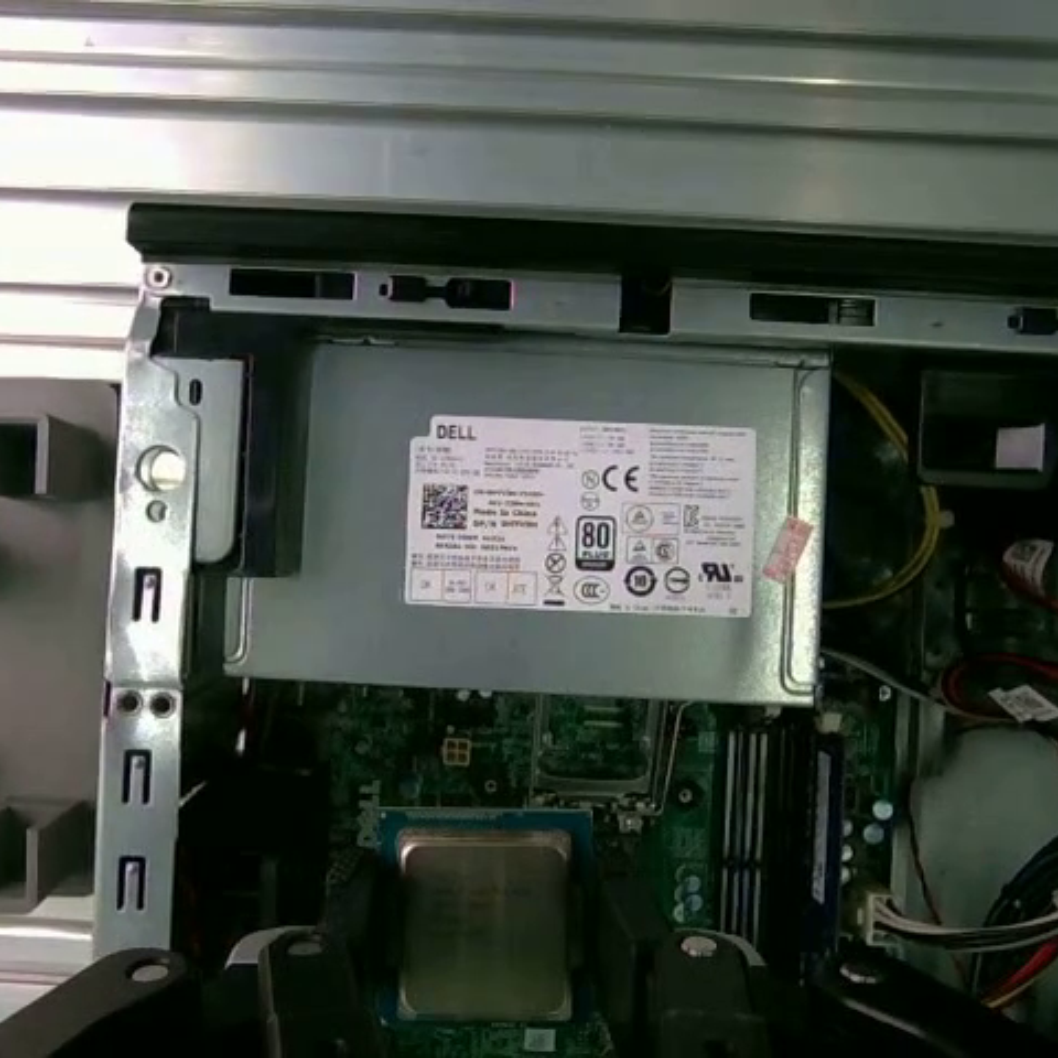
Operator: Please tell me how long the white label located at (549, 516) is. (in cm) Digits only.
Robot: 7.7
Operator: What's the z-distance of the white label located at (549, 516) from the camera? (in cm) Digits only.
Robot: 19.5
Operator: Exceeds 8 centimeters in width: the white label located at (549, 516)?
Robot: No.
